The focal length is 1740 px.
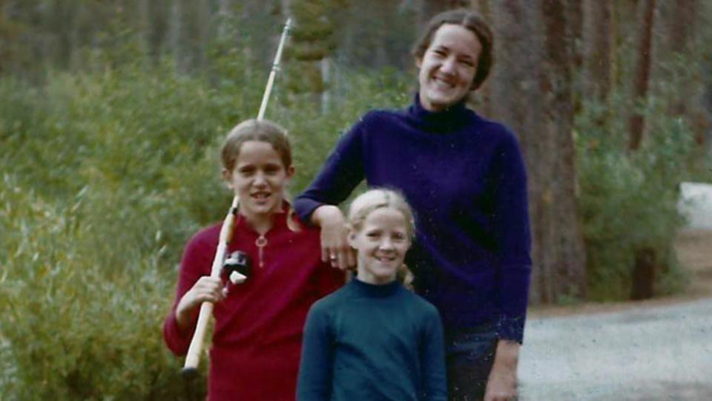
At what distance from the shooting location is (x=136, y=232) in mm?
13719

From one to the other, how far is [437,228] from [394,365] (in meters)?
0.39

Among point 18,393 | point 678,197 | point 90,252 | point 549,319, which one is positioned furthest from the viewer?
point 678,197

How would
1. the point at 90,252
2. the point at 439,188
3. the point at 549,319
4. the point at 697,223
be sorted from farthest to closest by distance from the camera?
the point at 697,223 → the point at 549,319 → the point at 90,252 → the point at 439,188

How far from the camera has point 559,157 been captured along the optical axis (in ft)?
50.6

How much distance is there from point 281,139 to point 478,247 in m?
0.64

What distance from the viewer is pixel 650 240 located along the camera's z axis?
16.8 meters

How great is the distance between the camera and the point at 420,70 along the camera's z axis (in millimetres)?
4699

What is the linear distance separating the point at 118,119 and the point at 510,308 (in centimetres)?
1289

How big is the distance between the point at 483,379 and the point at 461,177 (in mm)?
531

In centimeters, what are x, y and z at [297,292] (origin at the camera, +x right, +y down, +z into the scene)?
(-16, 25, 465)

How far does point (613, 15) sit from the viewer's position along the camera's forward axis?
92.4ft

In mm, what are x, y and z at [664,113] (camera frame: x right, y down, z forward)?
(3310, -934, 18688)

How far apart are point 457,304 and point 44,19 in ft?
183

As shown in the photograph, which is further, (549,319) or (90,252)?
(549,319)

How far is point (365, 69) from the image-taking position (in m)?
17.7

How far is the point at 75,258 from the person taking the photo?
32.2ft

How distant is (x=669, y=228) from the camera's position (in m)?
17.2

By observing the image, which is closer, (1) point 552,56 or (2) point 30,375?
(2) point 30,375

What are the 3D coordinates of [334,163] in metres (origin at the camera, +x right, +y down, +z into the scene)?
(-0.06, -0.10, 4.78)

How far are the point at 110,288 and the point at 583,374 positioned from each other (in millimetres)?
3089

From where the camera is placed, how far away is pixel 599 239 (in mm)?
16891

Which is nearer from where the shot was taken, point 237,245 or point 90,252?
point 237,245
